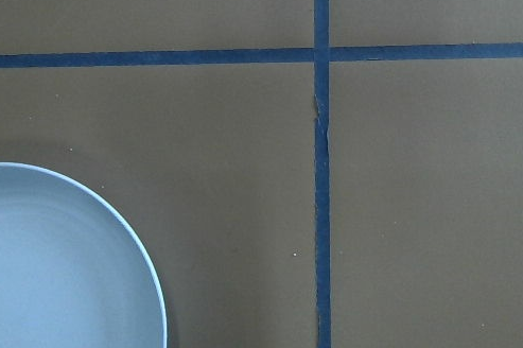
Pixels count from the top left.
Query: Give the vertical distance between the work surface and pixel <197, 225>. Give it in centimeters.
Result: ~0.0 cm
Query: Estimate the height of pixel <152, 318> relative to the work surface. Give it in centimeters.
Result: ~1.6 cm
